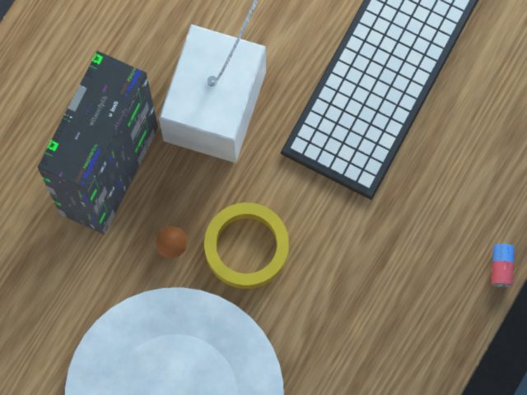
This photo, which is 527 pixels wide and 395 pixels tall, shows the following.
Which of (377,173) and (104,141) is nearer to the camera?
(104,141)

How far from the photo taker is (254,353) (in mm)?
2309

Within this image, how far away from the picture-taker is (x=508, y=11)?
7.967 ft

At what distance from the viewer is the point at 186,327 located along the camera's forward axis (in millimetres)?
2323

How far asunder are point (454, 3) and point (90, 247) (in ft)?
1.83

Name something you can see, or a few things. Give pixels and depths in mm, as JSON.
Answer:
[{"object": "keyboard", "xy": [375, 89], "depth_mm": 2386}, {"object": "box", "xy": [100, 142], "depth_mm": 2149}]

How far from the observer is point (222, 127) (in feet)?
7.49

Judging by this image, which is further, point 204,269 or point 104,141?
point 204,269

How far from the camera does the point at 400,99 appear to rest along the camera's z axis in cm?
238.6

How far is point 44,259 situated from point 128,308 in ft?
0.41

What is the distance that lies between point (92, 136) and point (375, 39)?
44.2 centimetres

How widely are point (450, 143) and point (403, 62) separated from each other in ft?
0.39

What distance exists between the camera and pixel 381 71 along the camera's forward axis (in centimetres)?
239.5

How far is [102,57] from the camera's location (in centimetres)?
217.4

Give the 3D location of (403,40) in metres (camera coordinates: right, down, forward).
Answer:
(0.179, -0.200, 2.401)

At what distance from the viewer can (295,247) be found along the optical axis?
2354 millimetres

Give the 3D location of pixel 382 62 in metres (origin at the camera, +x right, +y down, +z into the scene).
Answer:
(0.151, -0.172, 2.395)
